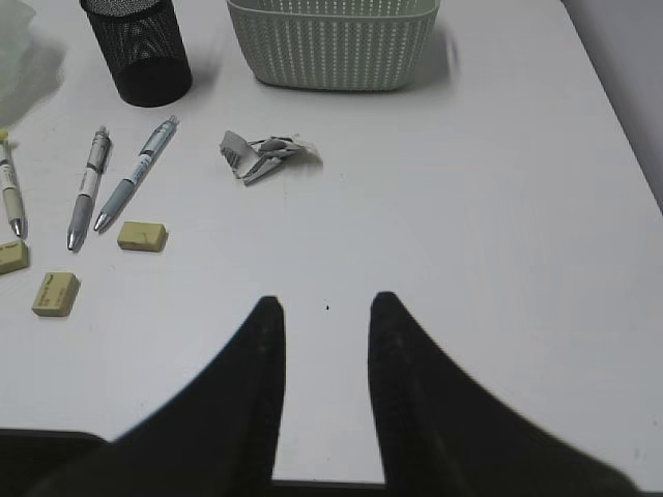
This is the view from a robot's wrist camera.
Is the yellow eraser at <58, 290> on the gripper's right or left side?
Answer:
left
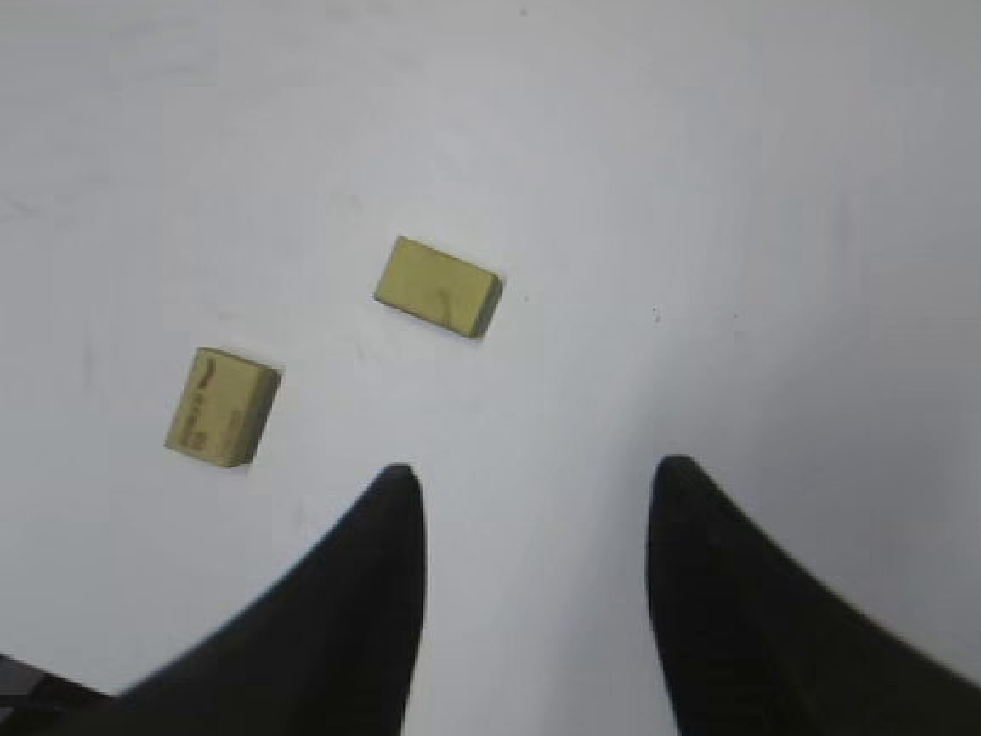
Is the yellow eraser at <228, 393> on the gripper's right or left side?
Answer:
left
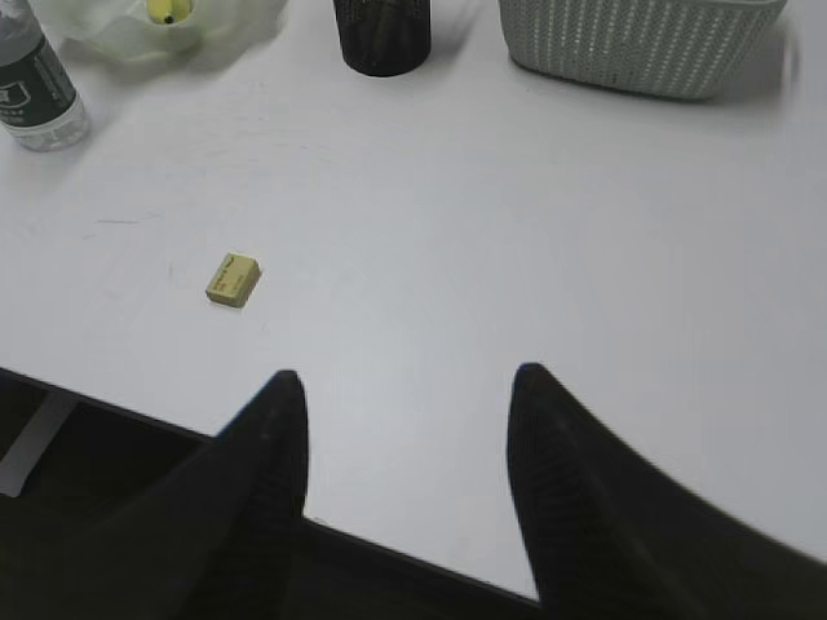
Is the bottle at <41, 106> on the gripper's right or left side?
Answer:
left
